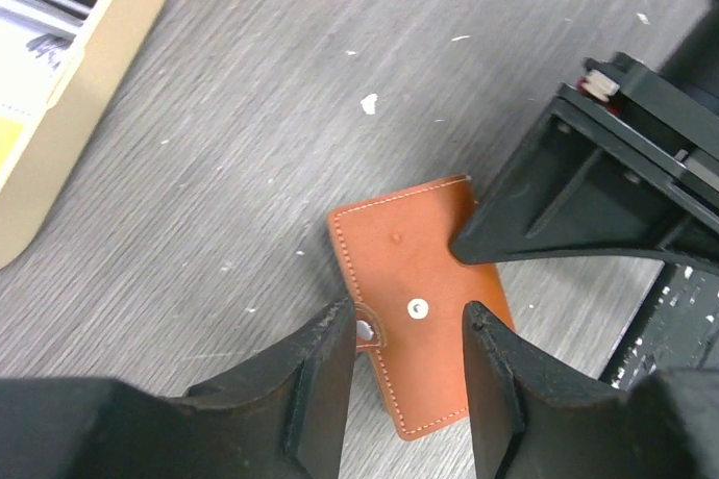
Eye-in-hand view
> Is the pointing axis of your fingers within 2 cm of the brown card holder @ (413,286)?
no
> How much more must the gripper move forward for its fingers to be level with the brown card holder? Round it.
3 cm
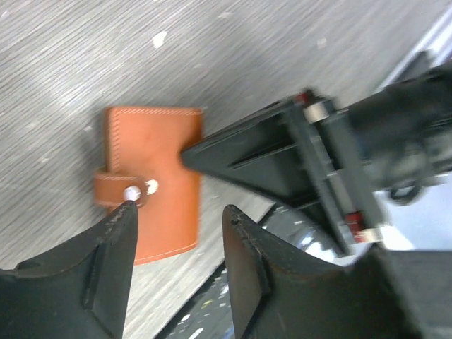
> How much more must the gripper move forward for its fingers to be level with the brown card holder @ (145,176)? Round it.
4 cm
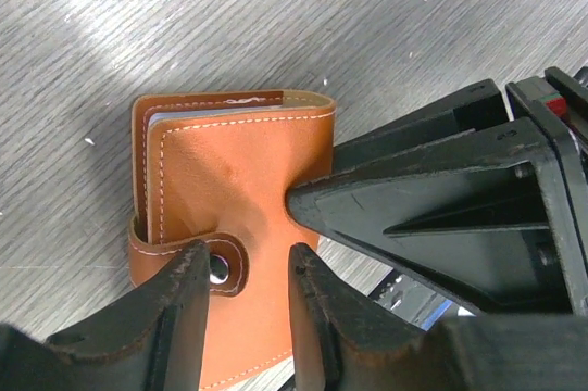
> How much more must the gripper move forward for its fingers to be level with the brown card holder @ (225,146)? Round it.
2 cm
